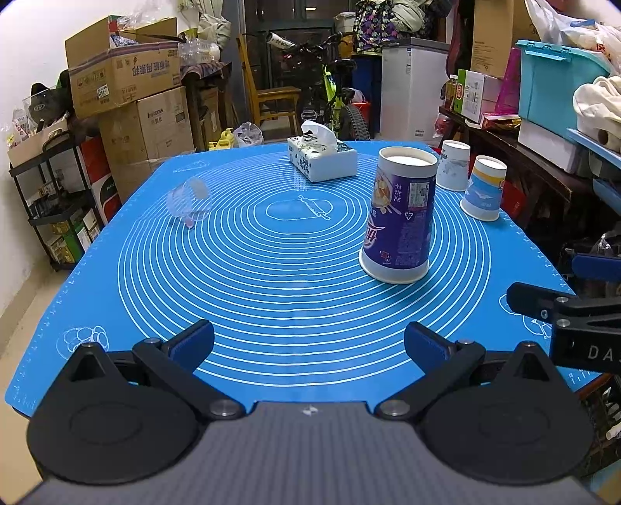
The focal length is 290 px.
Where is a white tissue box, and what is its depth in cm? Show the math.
Position in the image: (322, 159)
Edges: (305, 177), (336, 138)
Apparent size = sqrt((336 - 305)^2 + (177 - 138)^2) = 50 px
Physical size: about 8.6 cm
Depth = focal length * physical size / apparent size = 290 * 8.6 / 50 = 49.9 cm
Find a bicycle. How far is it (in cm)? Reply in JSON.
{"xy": [334, 93], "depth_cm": 123.6}
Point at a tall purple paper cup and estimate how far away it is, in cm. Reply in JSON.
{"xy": [400, 218], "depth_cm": 25.3}
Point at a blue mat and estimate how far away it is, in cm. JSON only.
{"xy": [272, 295], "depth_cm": 28.3}
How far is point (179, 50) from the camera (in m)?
1.016
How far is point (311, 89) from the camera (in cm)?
152.9
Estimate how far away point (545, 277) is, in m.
0.281
